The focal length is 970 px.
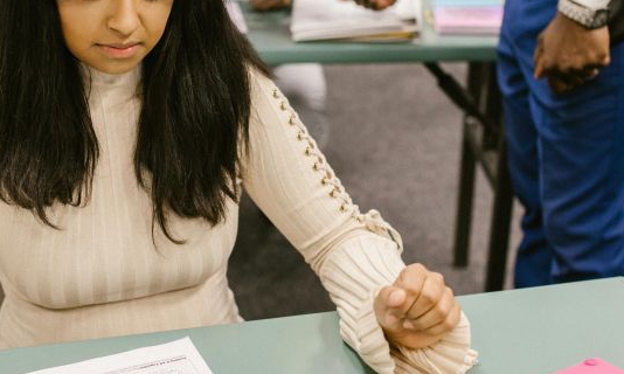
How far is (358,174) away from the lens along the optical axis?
3266 millimetres

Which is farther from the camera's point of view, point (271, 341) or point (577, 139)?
point (577, 139)

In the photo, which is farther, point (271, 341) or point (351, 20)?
point (351, 20)

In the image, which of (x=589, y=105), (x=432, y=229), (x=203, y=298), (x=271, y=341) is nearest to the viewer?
(x=271, y=341)

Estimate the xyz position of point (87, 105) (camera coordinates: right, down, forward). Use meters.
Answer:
(-0.27, -0.10, 1.15)

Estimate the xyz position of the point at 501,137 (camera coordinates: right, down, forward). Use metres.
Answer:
(0.45, -0.12, 2.33)

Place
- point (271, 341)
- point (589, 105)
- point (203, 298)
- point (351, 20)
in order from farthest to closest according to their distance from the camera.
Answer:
1. point (351, 20)
2. point (589, 105)
3. point (203, 298)
4. point (271, 341)

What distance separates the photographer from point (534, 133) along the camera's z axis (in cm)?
190

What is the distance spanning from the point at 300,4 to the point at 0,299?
3.93ft

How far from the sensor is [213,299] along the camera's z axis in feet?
4.15

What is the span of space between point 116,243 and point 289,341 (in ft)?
0.84

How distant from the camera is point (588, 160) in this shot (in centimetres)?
170

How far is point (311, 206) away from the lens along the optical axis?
1.21 metres

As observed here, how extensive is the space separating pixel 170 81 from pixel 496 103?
4.59ft

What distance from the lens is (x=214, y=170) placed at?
1197 millimetres

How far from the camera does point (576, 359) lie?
1024 mm

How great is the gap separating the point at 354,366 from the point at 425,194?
7.02 feet

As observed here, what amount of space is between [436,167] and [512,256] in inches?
24.2

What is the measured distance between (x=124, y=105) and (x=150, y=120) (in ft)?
0.13

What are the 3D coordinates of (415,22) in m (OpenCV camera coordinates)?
(0.23, -0.37, 2.18)

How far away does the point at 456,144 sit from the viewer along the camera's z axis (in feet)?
11.7

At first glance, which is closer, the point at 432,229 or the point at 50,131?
the point at 50,131

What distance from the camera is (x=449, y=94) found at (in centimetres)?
238
